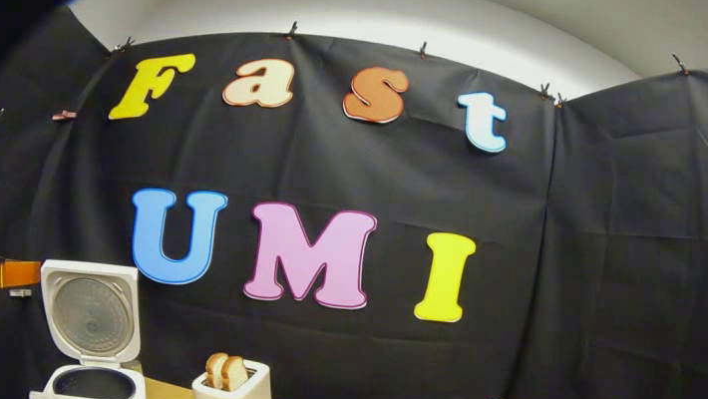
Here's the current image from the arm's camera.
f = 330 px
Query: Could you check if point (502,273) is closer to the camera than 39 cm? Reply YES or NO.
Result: NO
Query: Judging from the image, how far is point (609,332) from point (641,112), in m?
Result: ~0.886 m
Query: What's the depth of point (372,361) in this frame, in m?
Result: ~0.833 m
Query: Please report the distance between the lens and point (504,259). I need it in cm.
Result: ~96.4 cm
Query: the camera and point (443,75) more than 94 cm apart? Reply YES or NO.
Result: YES
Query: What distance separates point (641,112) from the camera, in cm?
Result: ~75.7 cm
